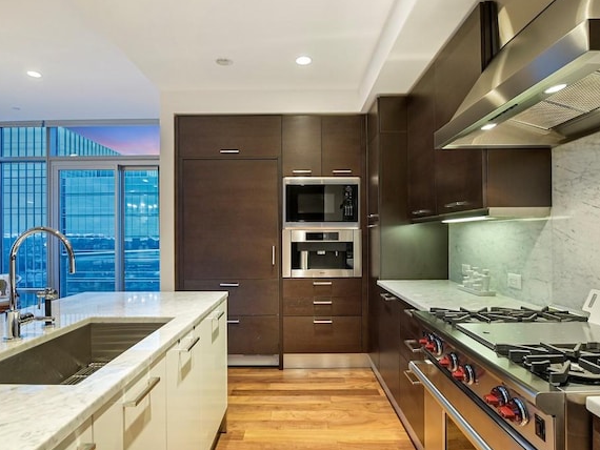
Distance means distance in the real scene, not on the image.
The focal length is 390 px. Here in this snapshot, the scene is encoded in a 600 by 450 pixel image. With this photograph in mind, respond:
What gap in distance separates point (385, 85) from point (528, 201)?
1592mm

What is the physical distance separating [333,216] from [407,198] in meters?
0.79

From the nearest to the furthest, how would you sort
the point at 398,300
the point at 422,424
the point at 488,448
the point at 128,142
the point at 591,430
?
1. the point at 591,430
2. the point at 488,448
3. the point at 422,424
4. the point at 398,300
5. the point at 128,142

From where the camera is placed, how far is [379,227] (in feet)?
11.1

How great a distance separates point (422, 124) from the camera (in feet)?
9.52

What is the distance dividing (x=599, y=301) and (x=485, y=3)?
1.42m

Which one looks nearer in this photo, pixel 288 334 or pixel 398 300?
pixel 398 300

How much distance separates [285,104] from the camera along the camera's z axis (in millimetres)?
3863

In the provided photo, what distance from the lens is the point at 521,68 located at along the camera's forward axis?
1.26m

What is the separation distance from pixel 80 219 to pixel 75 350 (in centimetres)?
428

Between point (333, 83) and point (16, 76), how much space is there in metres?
3.07

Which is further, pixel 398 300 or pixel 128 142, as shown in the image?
pixel 128 142

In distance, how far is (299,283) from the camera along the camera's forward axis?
3.86m

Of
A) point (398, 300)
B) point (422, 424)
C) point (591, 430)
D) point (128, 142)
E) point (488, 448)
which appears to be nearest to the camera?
point (591, 430)

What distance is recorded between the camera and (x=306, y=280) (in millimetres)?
3862

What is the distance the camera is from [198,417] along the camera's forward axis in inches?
74.7

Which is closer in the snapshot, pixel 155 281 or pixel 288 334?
pixel 288 334

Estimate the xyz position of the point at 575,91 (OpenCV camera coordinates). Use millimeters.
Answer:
(934, -451, 1349)

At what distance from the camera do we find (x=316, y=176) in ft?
12.8

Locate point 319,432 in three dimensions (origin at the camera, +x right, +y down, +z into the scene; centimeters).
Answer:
(13, 138, 260)

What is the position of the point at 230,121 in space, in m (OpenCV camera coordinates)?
(-0.70, -1.03, 3.90)

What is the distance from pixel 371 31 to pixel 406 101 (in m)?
0.82

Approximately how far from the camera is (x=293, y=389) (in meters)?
3.35
